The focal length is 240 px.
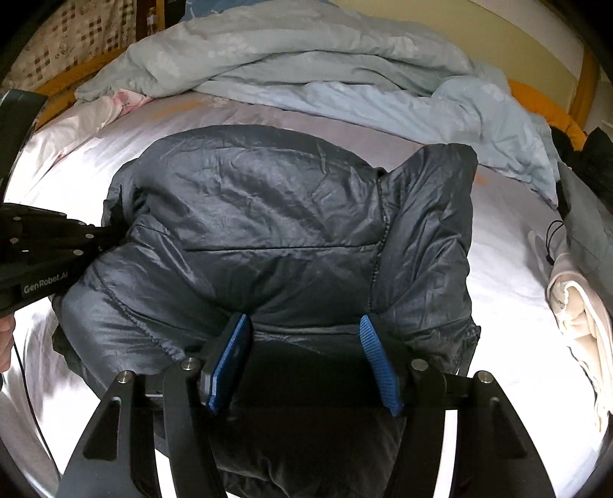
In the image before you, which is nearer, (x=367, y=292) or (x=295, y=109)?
(x=367, y=292)

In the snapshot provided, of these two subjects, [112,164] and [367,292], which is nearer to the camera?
[367,292]

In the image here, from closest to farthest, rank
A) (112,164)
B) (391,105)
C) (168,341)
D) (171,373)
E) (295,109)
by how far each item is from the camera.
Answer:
(171,373)
(168,341)
(112,164)
(391,105)
(295,109)

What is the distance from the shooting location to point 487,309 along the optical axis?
16.2 centimetres

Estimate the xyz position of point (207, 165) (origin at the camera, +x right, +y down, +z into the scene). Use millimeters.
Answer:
(-50, -48, 107)

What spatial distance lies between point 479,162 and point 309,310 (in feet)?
1.49

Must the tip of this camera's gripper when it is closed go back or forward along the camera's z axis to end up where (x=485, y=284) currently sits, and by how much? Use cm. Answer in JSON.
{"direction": "forward", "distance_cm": 4.9}

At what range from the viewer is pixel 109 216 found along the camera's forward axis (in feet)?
0.43

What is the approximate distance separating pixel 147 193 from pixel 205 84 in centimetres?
55.5

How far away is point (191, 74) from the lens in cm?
42.1

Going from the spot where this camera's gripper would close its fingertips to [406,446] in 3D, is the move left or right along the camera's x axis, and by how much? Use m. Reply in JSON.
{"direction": "right", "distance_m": 0.022}

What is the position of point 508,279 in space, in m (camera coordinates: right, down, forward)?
(0.216, 0.023, 0.183)

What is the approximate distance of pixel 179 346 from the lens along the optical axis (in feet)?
0.32

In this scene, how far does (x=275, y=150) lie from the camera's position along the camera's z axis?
0.11 meters

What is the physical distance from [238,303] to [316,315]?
0.128 ft

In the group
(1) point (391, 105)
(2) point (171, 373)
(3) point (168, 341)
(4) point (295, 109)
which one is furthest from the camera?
(4) point (295, 109)

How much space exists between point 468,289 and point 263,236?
18.2 centimetres

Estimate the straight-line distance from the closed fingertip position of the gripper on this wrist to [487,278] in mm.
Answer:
188

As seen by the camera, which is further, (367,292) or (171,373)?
(367,292)

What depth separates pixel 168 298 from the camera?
0.344 feet

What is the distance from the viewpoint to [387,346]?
0.260 feet

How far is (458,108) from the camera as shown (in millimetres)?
322

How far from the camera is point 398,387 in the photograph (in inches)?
2.37

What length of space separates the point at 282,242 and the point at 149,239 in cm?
7.9

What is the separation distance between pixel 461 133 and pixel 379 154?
20.6 cm

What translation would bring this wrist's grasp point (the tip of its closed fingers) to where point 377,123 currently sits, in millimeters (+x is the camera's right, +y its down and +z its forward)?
(126, -273, 224)

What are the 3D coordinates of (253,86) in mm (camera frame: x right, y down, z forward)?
(-114, -377, 411)
